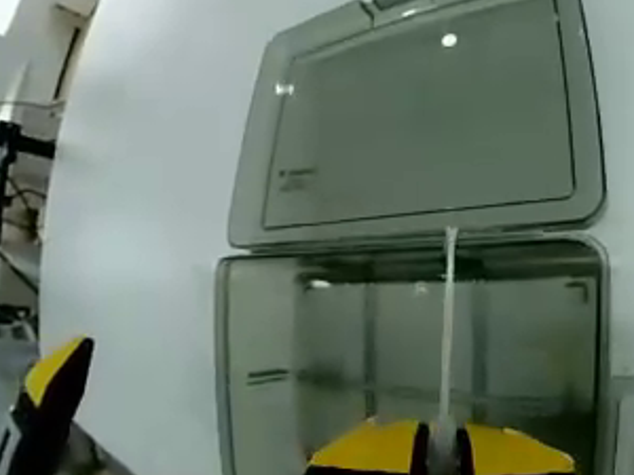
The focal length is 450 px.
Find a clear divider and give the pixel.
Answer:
(446, 321)

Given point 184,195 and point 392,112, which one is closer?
point 392,112

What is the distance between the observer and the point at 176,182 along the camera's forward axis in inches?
13.36

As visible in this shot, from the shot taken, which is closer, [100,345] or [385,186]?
[385,186]

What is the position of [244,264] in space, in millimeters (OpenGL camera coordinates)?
(-34, -13, -207)

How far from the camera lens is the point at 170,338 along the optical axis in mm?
323

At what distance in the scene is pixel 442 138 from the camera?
15.7 cm

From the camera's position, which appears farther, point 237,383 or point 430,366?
point 237,383

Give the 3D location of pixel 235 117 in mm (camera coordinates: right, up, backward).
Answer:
(-58, 80, -296)

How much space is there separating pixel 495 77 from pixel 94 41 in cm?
74.4

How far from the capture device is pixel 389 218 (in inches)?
6.40

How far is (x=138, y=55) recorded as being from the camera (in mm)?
463

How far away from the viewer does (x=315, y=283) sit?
224 millimetres

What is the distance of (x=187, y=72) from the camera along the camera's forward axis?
1.188ft

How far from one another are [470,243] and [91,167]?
0.51 meters

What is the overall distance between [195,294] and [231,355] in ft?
0.36

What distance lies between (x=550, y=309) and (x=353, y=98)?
12.1 cm

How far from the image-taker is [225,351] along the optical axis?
0.660ft
